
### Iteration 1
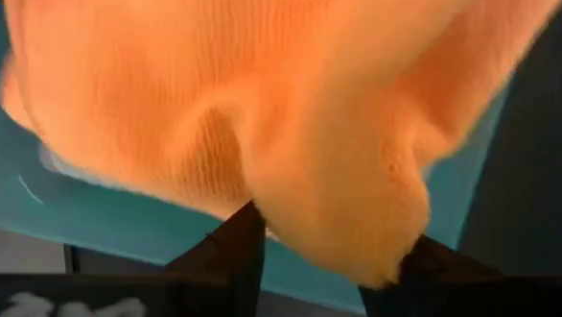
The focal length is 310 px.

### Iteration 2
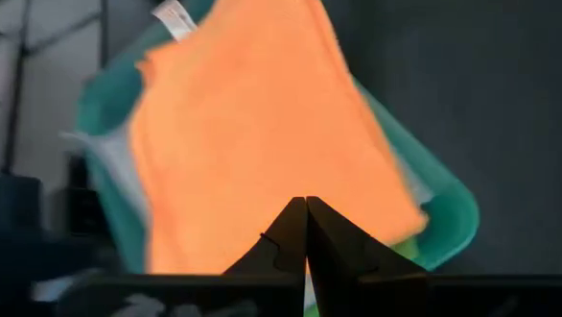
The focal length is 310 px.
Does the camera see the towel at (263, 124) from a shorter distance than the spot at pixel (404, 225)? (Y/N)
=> N

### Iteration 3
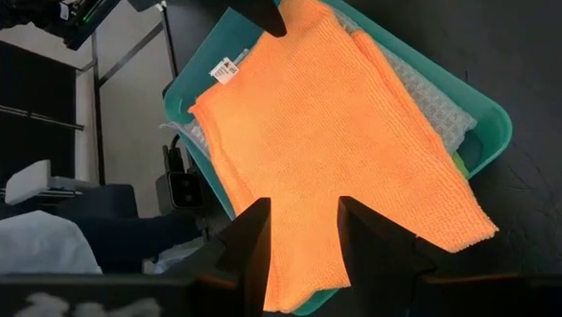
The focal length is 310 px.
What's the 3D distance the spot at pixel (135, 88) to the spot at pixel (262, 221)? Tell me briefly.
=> Just about 219.3 centimeters.
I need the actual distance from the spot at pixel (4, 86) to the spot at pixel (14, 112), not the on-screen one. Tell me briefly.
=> 18.4 centimeters
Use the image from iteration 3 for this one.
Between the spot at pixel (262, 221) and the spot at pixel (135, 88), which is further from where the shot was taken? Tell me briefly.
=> The spot at pixel (135, 88) is the more distant one.

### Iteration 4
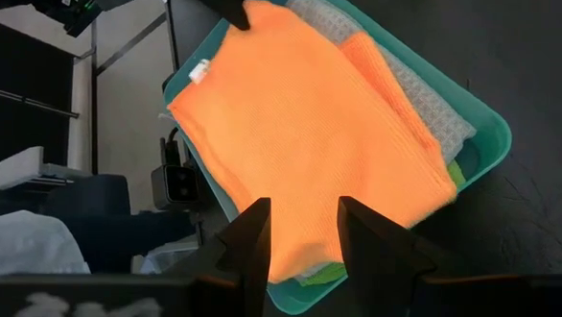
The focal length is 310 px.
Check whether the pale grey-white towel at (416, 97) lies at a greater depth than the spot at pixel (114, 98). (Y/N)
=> N
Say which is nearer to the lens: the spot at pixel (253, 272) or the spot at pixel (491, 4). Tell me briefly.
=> The spot at pixel (253, 272), by the look of it.
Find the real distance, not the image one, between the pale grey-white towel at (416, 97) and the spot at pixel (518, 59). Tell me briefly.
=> 9.3 centimeters or so.

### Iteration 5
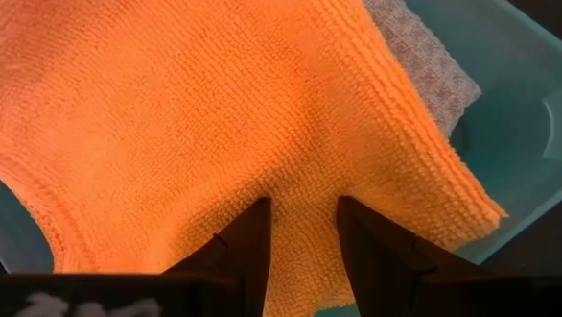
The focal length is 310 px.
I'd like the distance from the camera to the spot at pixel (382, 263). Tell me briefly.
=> Depth: 7.1 centimeters.
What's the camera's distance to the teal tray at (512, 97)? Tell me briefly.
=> Roughly 13.4 centimeters from the viewpoint.
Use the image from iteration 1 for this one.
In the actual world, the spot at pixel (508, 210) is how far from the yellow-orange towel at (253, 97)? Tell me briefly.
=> Straight line: 15.7 centimeters.

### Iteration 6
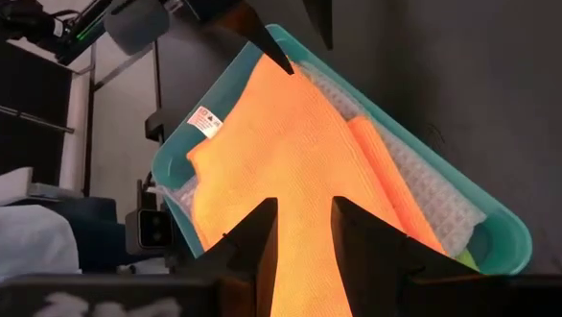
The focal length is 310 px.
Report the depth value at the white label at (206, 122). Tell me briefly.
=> Looks like 28.5 centimeters.
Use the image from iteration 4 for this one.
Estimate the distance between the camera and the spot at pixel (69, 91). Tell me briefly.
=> The camera is 224.5 centimeters from the spot at pixel (69, 91).
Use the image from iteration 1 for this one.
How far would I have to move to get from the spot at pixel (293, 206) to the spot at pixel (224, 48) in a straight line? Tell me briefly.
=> Estimated: 5.1 centimeters.
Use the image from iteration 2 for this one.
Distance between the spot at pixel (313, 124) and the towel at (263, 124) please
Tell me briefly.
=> Somewhere around 3.2 centimeters.
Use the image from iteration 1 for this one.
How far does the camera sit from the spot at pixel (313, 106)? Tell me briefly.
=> Its depth is about 7.5 centimeters.
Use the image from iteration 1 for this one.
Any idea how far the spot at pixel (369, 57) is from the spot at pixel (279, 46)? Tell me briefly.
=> About 2.7 centimeters.
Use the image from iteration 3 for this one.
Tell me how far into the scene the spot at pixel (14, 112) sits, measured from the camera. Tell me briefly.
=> Approximately 194.9 centimeters.
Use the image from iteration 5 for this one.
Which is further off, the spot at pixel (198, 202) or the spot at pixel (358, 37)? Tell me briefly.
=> It would be the spot at pixel (198, 202).
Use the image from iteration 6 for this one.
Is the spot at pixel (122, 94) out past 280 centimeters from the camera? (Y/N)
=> N
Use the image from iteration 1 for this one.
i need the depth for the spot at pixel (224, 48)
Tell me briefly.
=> Roughly 9.2 centimeters.
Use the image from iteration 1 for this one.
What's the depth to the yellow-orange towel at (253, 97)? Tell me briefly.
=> That's 8.7 centimeters.
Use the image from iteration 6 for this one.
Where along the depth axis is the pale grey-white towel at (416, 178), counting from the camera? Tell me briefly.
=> About 20.5 centimeters from the camera.
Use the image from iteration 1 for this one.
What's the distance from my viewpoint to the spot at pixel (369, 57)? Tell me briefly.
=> The spot at pixel (369, 57) sits about 7.3 centimeters away.
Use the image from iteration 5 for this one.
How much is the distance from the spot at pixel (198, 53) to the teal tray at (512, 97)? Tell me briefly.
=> 13.1 centimeters or so.
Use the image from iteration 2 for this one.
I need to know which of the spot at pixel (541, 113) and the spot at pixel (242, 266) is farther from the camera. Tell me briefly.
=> The spot at pixel (541, 113) is more distant.
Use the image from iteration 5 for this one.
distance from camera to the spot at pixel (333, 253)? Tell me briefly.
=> I'd say 10.5 centimeters.
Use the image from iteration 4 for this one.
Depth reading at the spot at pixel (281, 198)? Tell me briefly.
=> Estimated at 23.2 centimeters.
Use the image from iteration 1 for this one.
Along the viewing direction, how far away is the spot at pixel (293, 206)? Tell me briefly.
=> Estimated at 7.9 centimeters.
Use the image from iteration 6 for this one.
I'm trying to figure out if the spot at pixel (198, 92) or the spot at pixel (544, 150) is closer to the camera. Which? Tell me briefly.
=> Pretty sure it's the spot at pixel (544, 150).
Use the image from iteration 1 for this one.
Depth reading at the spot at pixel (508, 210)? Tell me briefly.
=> 16.6 centimeters, roughly.
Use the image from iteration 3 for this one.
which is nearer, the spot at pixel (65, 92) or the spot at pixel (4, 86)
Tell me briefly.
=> Pretty sure it's the spot at pixel (4, 86).
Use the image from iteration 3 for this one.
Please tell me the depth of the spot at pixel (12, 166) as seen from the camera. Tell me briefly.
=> I'd estimate 184.5 centimeters.
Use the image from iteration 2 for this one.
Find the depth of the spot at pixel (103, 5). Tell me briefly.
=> 39.2 centimeters.
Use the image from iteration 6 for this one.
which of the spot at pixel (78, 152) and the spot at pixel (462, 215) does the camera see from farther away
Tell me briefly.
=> The spot at pixel (78, 152) is further.
